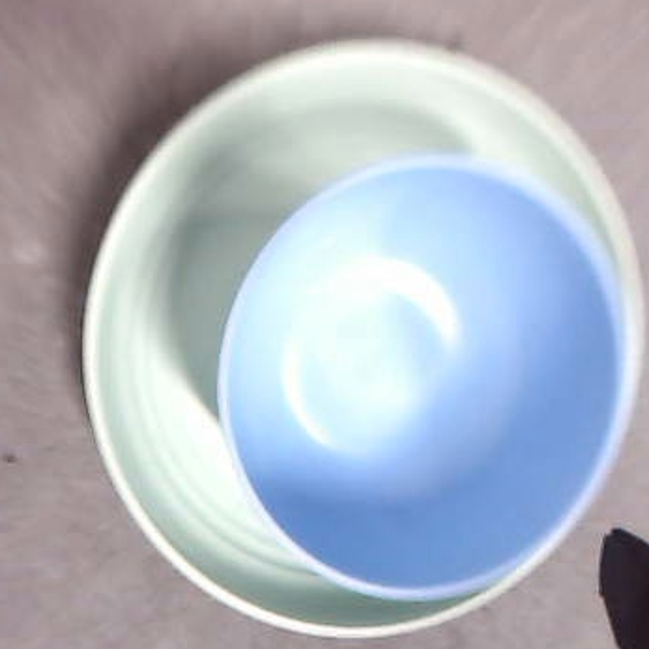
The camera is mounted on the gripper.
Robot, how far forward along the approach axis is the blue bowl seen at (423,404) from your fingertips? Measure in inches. 7.4 in
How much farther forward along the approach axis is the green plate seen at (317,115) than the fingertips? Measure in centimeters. 19.7 cm
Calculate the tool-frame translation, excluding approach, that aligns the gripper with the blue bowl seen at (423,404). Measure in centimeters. Right: 4.9 cm and down: 5.9 cm
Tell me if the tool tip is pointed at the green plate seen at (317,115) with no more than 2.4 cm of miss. No
